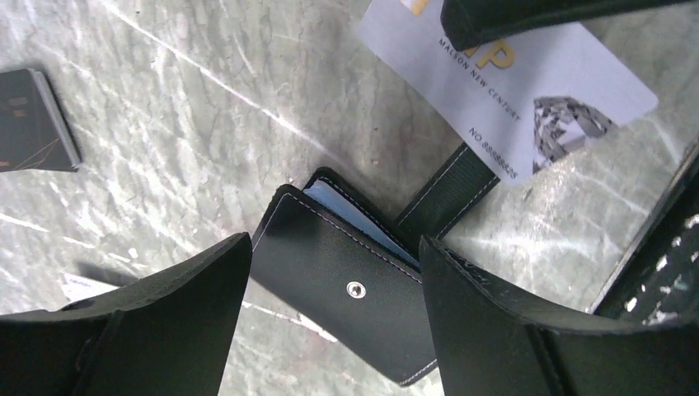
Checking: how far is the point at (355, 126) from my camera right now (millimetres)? 153 mm
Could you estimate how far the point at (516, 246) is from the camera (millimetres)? 155 mm
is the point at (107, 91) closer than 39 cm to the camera yes
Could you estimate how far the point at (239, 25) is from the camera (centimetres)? 15 cm
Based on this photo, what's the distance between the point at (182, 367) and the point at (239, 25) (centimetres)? 13 cm
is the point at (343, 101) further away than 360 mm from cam no
